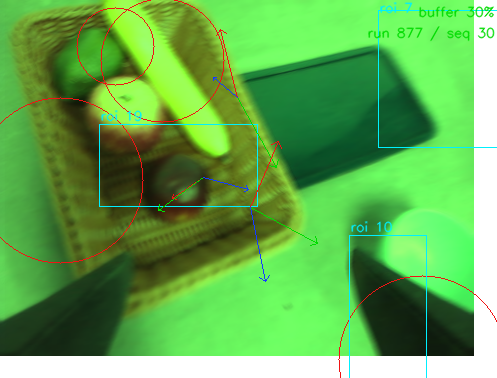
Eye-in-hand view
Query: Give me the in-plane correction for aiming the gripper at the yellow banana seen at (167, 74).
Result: left 7.7 cm, up 5.0 cm
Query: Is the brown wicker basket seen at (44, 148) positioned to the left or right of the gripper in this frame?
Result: left
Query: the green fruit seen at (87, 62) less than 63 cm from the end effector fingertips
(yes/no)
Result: yes
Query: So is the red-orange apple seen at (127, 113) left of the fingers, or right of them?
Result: left
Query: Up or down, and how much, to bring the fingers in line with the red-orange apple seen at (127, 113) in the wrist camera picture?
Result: up 2.2 cm
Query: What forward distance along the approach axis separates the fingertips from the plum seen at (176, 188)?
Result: ~15.8 cm
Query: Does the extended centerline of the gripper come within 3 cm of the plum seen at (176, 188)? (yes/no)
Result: no
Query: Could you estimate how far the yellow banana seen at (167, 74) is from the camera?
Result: ~33.6 cm
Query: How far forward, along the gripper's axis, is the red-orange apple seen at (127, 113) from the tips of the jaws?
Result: ~18.7 cm
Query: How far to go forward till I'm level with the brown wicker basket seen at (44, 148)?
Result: ~16.6 cm
